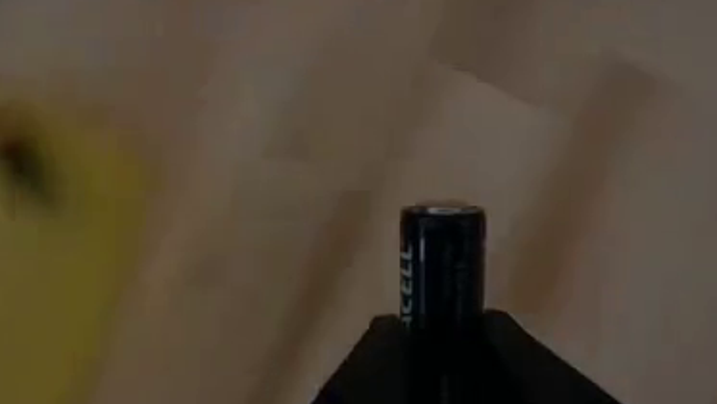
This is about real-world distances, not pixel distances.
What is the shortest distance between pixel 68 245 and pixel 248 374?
0.268 feet

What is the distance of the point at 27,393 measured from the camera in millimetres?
236

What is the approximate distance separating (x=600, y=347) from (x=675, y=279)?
34 millimetres

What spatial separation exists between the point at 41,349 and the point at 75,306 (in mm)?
22

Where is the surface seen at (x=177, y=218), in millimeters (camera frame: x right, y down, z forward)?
(-65, 6, 228)

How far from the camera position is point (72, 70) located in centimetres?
23.5

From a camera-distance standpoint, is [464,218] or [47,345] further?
[47,345]

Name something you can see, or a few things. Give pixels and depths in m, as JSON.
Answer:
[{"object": "battery", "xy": [443, 297], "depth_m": 0.092}]

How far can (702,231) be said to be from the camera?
0.663 ft

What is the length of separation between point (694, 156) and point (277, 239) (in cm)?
14.5

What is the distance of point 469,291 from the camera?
93 mm

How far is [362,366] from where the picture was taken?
83mm

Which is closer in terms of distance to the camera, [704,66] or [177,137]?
[704,66]

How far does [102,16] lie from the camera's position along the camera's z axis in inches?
9.20

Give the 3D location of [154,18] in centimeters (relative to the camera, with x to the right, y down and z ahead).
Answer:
(-7.3, -6.6, 23.1)

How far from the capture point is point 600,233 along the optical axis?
0.679 feet

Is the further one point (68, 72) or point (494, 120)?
point (68, 72)

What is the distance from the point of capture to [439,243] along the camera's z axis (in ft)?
0.30
